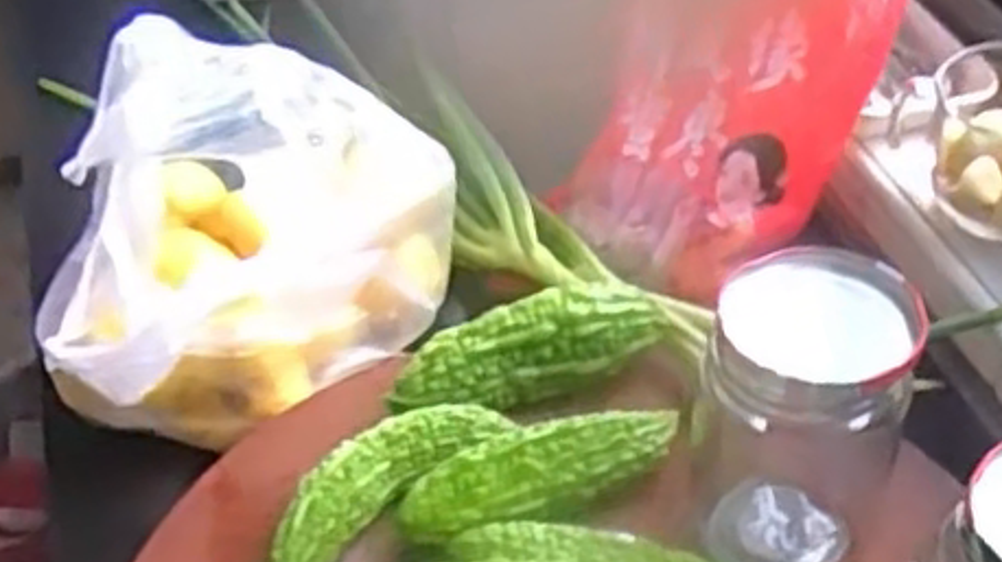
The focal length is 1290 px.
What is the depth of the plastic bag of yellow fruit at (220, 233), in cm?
76.7
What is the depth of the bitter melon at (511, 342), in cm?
68.6
